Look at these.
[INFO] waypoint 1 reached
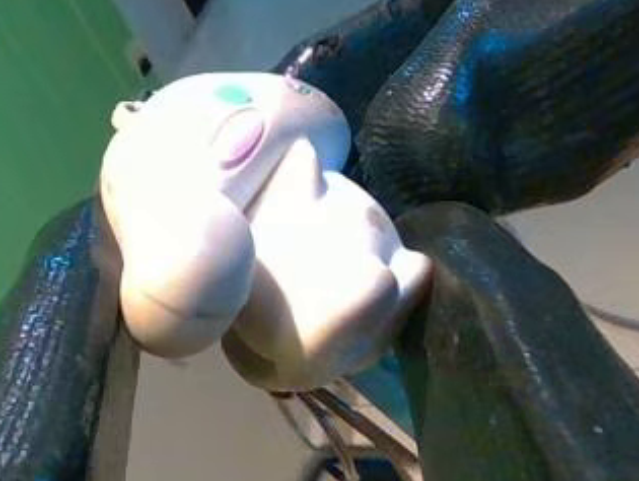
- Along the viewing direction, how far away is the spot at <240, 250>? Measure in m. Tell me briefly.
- Around 0.077 m.
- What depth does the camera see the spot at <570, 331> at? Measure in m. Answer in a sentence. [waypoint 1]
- It's about 0.073 m away.
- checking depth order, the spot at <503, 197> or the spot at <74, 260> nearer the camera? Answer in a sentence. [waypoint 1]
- It looks like the spot at <74, 260> is nearer.
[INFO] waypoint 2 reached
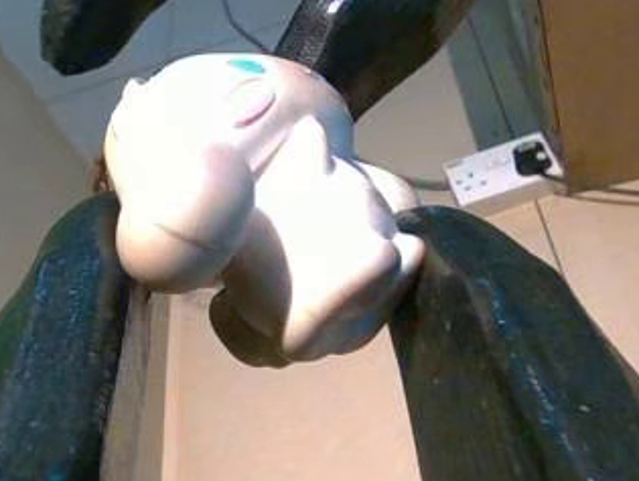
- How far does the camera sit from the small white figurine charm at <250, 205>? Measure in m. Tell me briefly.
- Looks like 0.083 m.
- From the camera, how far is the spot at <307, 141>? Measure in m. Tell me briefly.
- 0.089 m or so.
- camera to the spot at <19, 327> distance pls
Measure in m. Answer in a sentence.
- I'd estimate 0.069 m.
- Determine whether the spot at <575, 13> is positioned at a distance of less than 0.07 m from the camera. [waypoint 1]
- No
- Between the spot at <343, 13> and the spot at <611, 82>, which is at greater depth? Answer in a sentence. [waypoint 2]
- The spot at <611, 82> is the more distant one.
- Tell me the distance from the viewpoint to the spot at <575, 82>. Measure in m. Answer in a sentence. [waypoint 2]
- It's about 0.912 m away.
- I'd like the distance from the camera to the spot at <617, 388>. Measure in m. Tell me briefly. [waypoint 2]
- About 0.070 m.
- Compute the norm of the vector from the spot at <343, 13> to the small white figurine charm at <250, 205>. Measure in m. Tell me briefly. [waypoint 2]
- Around 0.053 m, point to point.
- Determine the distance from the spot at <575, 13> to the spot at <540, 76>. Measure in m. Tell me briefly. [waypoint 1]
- approx 0.008 m
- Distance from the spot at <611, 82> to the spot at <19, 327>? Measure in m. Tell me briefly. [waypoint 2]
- 0.927 m
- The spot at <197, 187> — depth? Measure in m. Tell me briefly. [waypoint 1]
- Depth: 0.079 m.
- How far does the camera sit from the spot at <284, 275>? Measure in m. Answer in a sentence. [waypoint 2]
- It's 0.085 m away.
